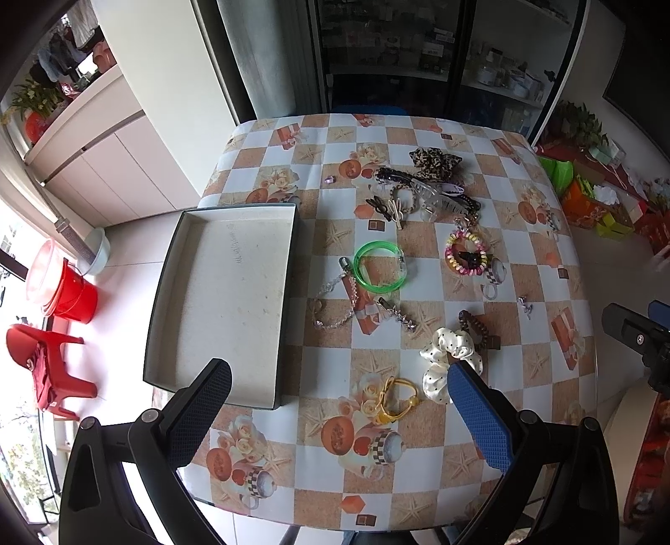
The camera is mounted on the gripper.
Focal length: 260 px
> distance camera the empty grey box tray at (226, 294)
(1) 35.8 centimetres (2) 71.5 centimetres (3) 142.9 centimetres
1
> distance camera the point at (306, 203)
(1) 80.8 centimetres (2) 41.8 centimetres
2
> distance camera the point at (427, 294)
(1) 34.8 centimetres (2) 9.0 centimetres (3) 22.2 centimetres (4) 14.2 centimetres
1
